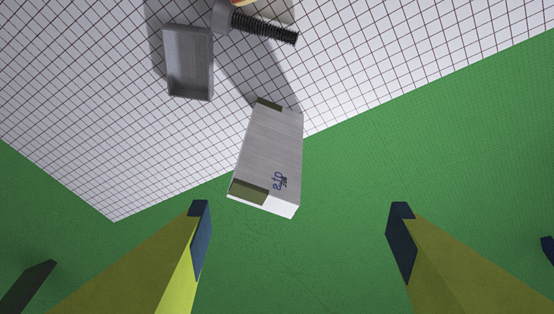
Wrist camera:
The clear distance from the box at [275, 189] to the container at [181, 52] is 5.7 cm.
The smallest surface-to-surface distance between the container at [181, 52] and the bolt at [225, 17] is 0.7 cm.
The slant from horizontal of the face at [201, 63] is 0°.
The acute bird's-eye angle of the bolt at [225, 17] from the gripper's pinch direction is 15°.
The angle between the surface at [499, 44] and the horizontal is 0°.
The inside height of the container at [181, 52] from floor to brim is 2.0 cm.
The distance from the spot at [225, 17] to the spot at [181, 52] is 9.4 cm.
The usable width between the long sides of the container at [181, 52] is 5.2 cm.
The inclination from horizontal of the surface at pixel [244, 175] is 90°.
